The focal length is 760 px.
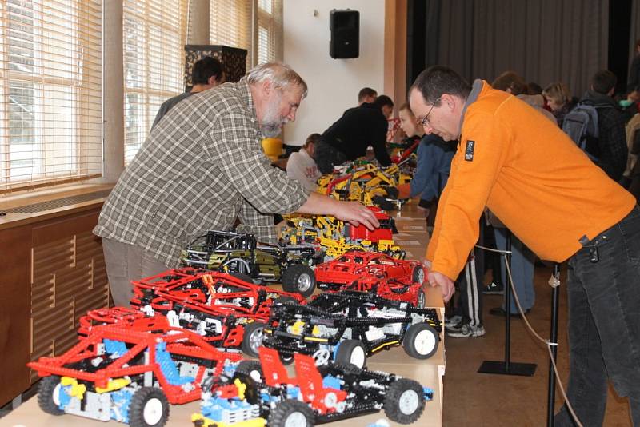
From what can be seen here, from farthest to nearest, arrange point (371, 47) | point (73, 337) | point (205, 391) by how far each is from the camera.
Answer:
point (371, 47)
point (73, 337)
point (205, 391)

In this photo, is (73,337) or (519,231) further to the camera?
(73,337)

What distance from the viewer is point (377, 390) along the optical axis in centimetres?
171

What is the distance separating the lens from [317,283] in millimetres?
2990

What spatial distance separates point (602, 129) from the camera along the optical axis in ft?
22.4

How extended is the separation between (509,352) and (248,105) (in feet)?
9.12

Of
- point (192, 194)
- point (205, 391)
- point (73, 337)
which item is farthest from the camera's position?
point (73, 337)

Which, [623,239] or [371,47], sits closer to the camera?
[623,239]

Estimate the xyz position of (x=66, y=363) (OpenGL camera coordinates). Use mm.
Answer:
(-556, -329, -1670)

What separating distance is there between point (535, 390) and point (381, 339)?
283cm

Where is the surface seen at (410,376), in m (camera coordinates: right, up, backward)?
(0.24, -0.43, -2.03)

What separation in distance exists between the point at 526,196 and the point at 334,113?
30.7 feet

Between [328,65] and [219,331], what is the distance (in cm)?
1015

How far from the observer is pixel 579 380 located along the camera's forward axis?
3.05 metres

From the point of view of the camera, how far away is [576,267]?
274 centimetres

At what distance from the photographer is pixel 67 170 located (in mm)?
5211

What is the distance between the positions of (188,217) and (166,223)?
0.29 feet

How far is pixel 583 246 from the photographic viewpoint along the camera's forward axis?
2.66 metres

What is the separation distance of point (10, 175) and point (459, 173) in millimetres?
2943

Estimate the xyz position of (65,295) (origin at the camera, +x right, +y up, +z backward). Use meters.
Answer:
(-1.42, -0.46, -4.26)

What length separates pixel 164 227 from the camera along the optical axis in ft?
10.1

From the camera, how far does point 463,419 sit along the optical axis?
4.16 m

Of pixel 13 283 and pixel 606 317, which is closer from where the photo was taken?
pixel 606 317
